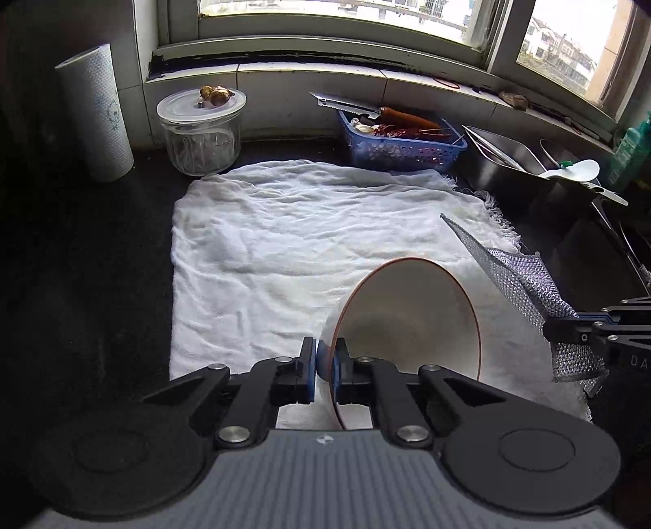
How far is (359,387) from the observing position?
0.094m

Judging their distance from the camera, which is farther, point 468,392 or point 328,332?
point 328,332

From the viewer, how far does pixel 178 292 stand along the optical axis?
22.6cm

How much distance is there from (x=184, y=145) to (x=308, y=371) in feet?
0.918

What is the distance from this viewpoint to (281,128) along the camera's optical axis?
379mm

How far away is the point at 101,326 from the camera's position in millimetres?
199

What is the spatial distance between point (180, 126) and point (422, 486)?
32.7 centimetres

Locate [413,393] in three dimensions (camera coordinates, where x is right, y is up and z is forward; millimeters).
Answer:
(28, -38, 87)

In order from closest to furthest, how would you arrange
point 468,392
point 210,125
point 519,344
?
point 468,392, point 519,344, point 210,125

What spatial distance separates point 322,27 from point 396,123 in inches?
7.52

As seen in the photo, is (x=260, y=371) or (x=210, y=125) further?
(x=210, y=125)

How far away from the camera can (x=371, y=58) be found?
0.358m

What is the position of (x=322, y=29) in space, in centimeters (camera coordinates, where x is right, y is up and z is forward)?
(-0.1, 35.5, 34.4)

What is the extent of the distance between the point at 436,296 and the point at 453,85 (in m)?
0.394

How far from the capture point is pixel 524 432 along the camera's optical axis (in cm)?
5.1

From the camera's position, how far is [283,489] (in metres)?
0.044

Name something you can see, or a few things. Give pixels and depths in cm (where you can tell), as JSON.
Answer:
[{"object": "crumpled white cloth", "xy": [292, 236], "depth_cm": 27.6}, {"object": "lidded glass jar", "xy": [201, 130]}, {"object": "dark bench", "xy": [102, 252], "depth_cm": 24.1}, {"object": "blue plastic basket", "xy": [400, 148], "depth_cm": 32.5}, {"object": "white paper-towel roll", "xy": [95, 114], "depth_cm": 23.5}]

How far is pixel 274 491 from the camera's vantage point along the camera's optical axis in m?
0.043
